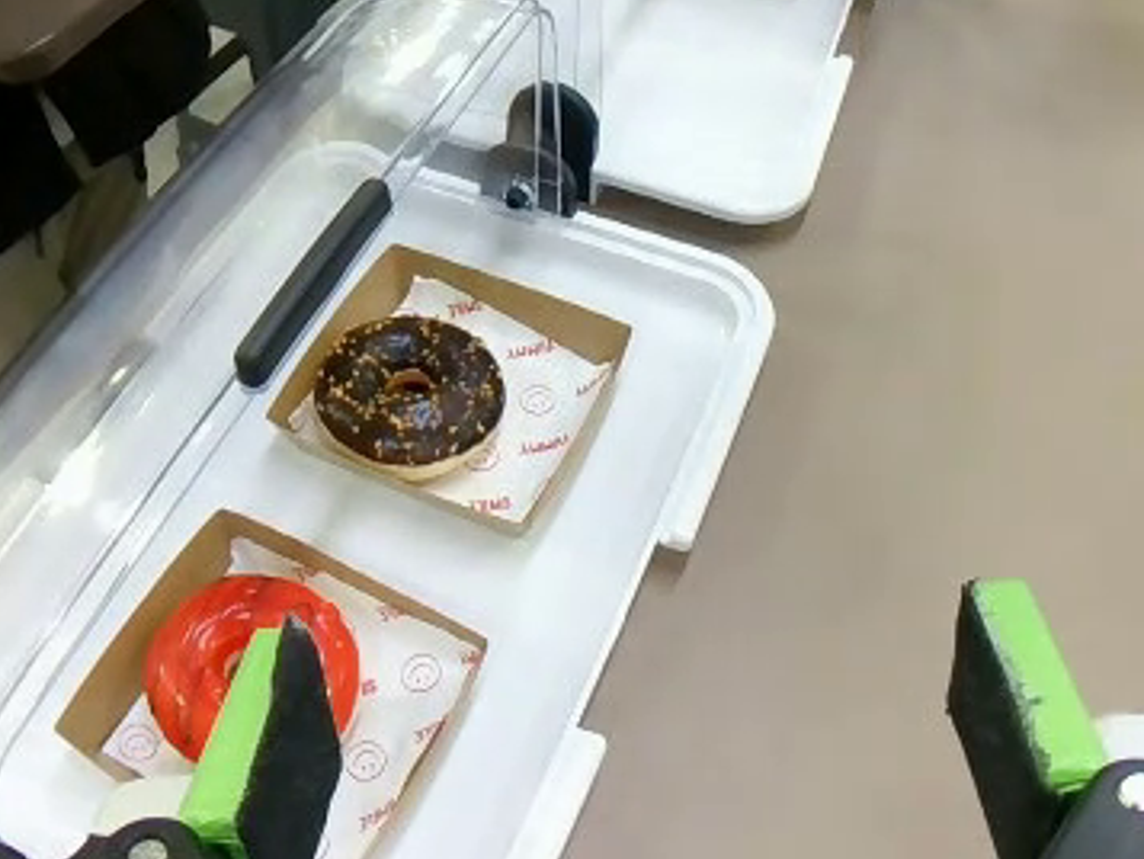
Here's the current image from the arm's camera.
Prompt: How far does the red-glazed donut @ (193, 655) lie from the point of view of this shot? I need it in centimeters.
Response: Somewhere near 46.2cm.

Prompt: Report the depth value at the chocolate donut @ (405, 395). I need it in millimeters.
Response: Roughly 559mm from the viewpoint.

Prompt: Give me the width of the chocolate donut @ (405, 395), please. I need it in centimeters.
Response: The chocolate donut @ (405, 395): about 9.1cm.

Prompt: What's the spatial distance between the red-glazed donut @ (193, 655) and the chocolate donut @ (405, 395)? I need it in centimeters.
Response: Looks like 16.4cm.

